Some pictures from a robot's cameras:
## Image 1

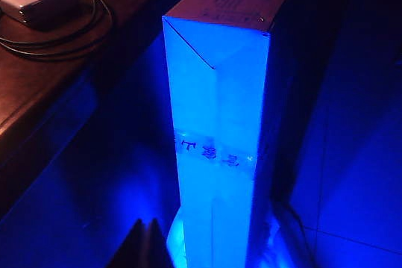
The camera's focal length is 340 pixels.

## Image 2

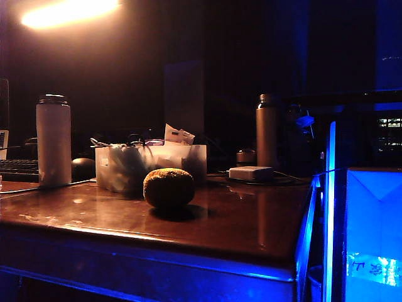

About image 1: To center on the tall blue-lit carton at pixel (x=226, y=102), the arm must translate right.
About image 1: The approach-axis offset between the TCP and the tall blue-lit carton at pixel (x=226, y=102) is 26 cm.
